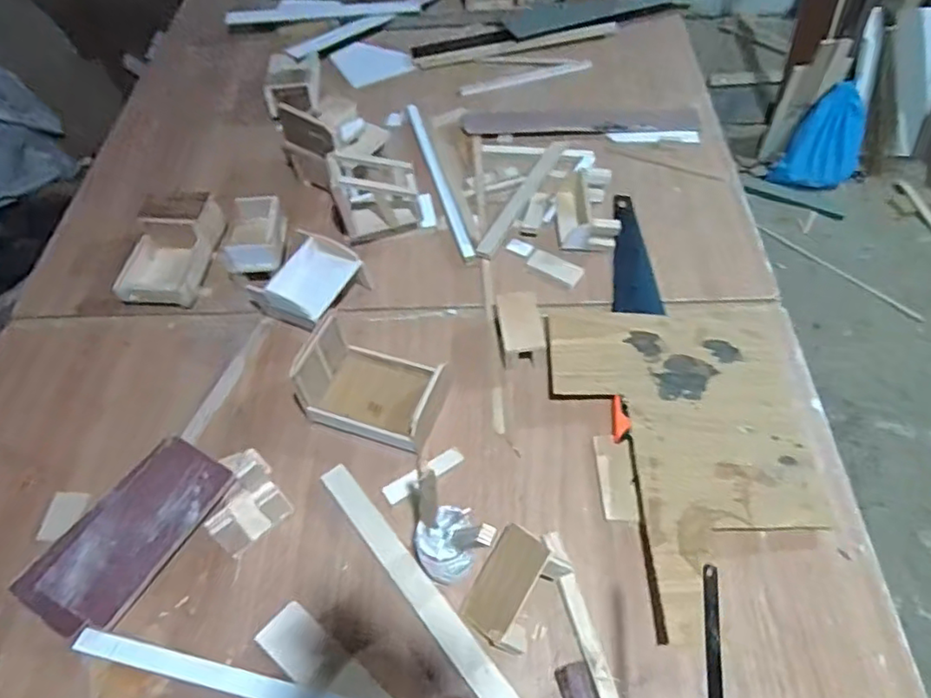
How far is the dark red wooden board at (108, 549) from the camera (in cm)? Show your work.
Edges: (210, 456), (44, 622)
True size ≈ 27.6 cm
Size in pixels = √((210 − 44)² + (622 − 456)²) = 235 px
Focal length ≈ 610 px
Depth = focal length × true size ÷ size in pixels = 610 × 27.6 ÷ 235 = 71.6 cm
